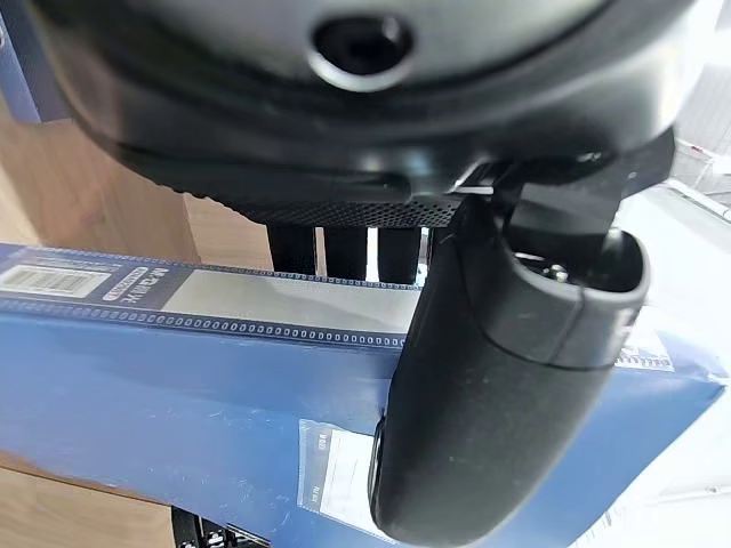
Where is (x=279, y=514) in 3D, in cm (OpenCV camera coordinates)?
(-4.5, 10.1, 15.5)

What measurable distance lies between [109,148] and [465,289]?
0.229 ft

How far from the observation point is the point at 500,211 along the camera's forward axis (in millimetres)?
62

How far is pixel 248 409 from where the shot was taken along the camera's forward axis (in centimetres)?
12.1

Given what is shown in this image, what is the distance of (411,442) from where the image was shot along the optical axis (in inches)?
3.35

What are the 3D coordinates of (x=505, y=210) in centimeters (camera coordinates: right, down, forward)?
(2.2, -1.3, 6.1)

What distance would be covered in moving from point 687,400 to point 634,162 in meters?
0.084

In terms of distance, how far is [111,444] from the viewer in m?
0.145

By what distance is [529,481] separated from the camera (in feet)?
0.262

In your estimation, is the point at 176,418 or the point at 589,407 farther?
the point at 176,418

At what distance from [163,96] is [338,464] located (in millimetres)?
119

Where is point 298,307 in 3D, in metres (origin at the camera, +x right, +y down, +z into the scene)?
(-0.027, 0.007, 0.112)

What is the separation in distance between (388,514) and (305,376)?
0.044 m

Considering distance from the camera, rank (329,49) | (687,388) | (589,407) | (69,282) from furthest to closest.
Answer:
1. (69,282)
2. (687,388)
3. (589,407)
4. (329,49)

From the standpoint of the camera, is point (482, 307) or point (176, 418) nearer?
point (482, 307)

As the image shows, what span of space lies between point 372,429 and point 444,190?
0.079 m

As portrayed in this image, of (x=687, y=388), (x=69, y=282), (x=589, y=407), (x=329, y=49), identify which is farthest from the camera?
(x=69, y=282)

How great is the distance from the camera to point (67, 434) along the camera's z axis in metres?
0.145

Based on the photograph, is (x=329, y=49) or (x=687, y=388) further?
(x=687, y=388)

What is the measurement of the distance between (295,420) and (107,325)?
0.220ft

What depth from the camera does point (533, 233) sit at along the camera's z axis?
0.201ft

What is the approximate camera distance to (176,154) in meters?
0.060

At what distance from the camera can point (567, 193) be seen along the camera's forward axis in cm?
5.8
